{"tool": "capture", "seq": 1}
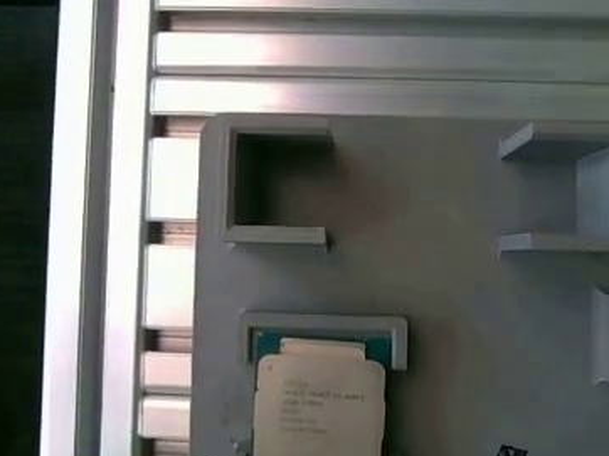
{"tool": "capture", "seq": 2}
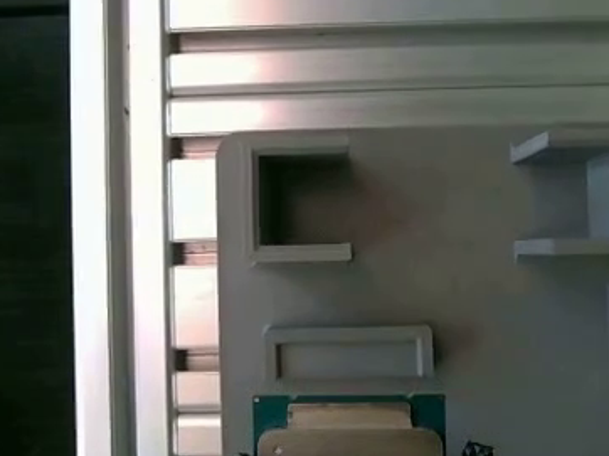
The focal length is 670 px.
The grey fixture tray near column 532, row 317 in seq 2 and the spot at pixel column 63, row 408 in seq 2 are 1014 millimeters apart.
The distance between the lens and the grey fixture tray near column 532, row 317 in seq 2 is 241 millimeters.
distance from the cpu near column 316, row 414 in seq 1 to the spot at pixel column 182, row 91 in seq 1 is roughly 127 millimeters
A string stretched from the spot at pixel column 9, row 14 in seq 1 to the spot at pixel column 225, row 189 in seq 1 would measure 1104 millimeters.
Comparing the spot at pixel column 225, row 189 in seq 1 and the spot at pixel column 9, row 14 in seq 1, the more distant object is the spot at pixel column 9, row 14 in seq 1.
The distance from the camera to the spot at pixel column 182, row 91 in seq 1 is 251 millimeters.
